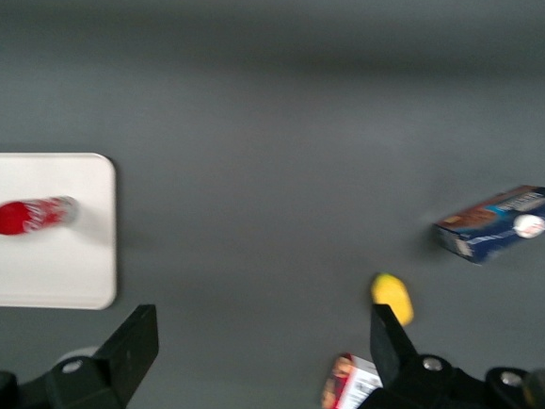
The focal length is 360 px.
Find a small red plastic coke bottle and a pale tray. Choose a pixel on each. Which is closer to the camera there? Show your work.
Small red plastic coke bottle: pixel (26, 216), depth ~ 49.0 cm
Pale tray: pixel (59, 266), depth ~ 61.8 cm
Compare the depths: 49.0 < 61.8
Closer: small red plastic coke bottle
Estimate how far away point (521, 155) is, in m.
0.576
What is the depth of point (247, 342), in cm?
60.9
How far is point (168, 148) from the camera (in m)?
0.604
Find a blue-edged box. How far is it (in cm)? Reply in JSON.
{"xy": [526, 211], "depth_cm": 50.1}
